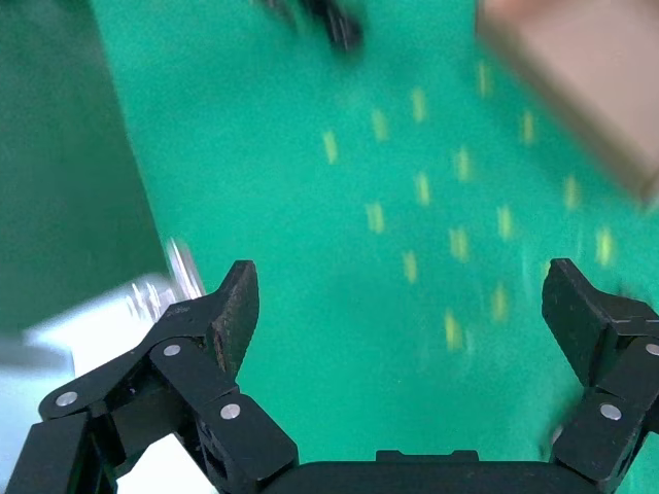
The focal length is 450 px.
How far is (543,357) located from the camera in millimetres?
300

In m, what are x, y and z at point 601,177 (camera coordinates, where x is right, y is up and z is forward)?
(0.219, 0.056, 0.340)

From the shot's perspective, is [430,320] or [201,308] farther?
[430,320]

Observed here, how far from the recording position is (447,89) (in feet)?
1.32

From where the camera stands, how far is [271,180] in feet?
1.27

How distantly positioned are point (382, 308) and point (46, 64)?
1.360 ft

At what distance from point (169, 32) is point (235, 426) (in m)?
0.49

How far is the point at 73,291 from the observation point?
370mm

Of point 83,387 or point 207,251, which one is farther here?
point 207,251

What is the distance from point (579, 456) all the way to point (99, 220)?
40.3cm

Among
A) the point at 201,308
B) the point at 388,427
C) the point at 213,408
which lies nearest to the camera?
the point at 213,408

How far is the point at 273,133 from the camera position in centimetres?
40.6

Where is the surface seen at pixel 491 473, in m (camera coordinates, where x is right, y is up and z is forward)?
(0.024, -0.034, 0.065)

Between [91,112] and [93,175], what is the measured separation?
0.235 feet

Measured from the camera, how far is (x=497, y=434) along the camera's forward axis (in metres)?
0.29

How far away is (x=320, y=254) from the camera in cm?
35.6

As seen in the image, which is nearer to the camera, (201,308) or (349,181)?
(201,308)

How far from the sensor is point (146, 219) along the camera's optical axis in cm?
38.9

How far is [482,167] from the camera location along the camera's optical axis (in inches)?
14.37

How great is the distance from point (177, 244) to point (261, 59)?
0.655 ft

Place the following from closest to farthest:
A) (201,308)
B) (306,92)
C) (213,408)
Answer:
1. (213,408)
2. (201,308)
3. (306,92)

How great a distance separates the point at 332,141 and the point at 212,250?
0.14 meters

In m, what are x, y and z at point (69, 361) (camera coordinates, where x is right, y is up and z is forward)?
(-0.189, -0.084, 0.346)
